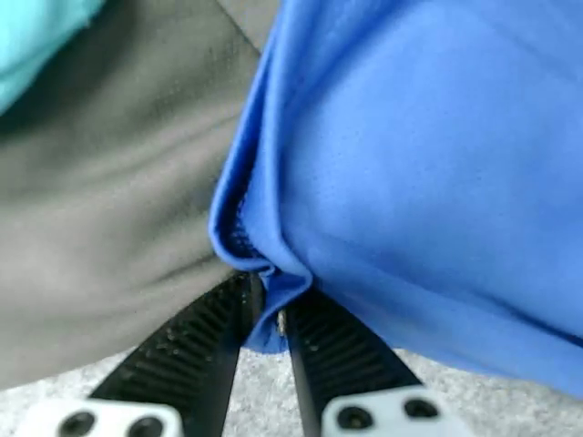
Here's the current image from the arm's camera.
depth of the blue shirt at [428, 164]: 134 mm.
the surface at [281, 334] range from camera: 142 mm.
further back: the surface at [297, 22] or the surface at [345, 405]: The surface at [297, 22].
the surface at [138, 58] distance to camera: 121 mm.
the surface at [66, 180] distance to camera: 130 mm.
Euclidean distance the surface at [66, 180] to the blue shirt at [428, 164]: 115 mm.
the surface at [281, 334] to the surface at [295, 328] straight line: 20 mm.
